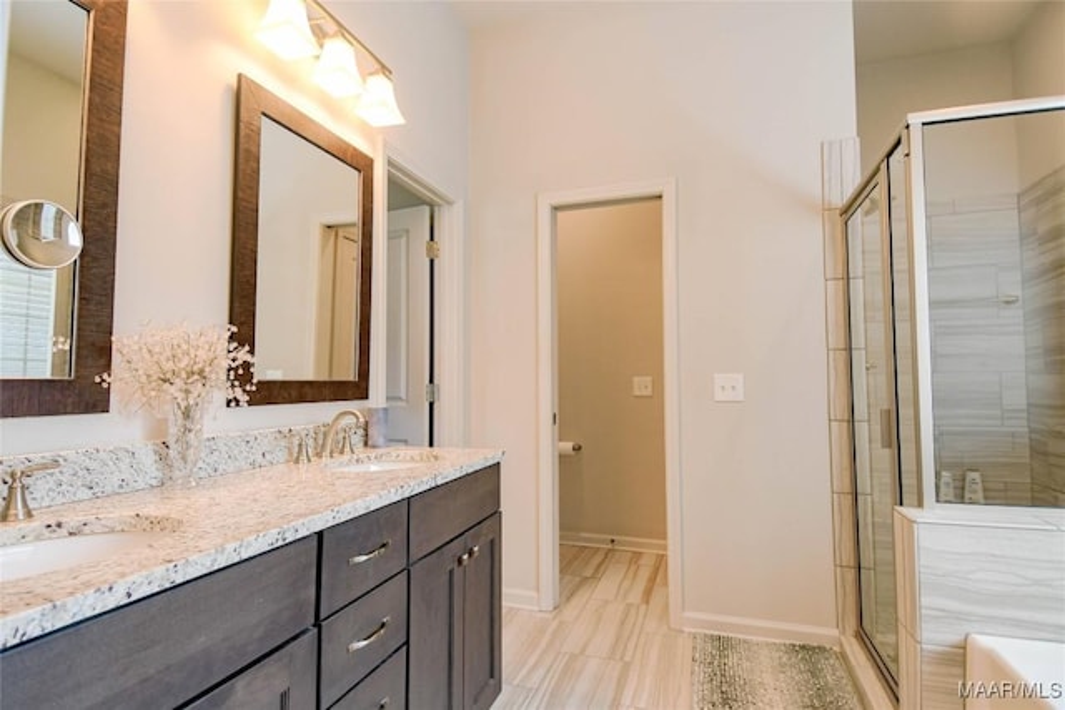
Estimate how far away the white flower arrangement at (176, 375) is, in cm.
114.2
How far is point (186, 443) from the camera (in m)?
1.172
